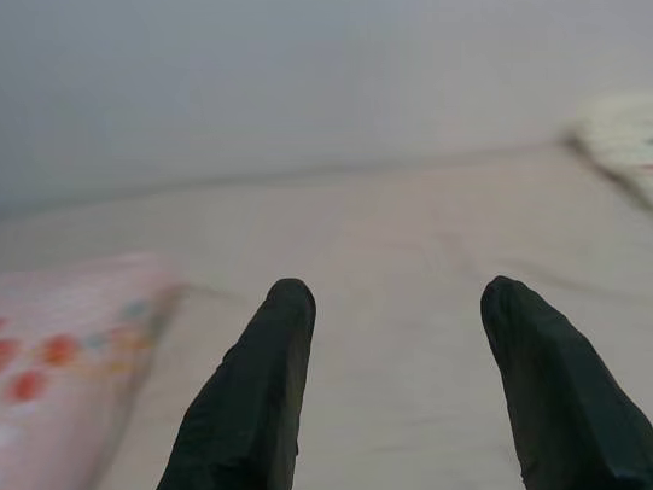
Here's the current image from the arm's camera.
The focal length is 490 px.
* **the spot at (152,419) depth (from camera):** 553 millimeters
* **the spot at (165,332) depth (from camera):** 661 millimeters
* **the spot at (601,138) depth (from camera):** 879 millimeters
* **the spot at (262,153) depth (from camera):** 949 millimeters
